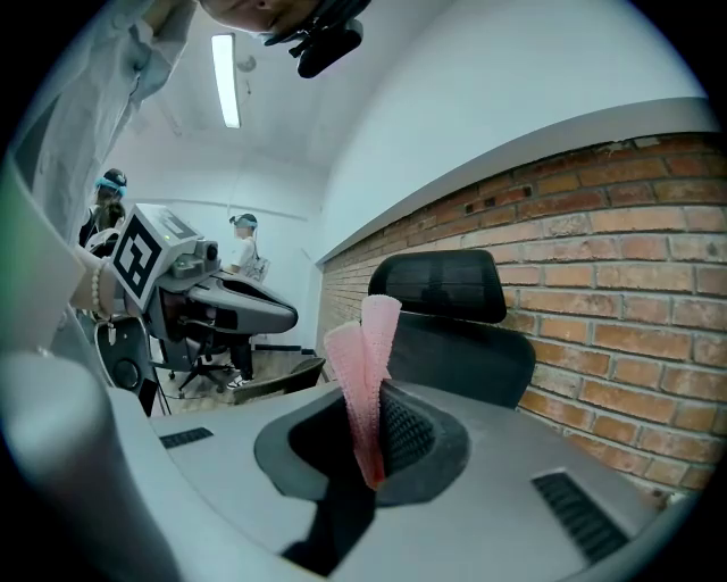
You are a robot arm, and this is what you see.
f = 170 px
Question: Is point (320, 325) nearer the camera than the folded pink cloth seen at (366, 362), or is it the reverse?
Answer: The folded pink cloth seen at (366, 362).

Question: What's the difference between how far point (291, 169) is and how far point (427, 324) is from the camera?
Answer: 2.042m.

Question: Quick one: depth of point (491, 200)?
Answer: 0.465m.

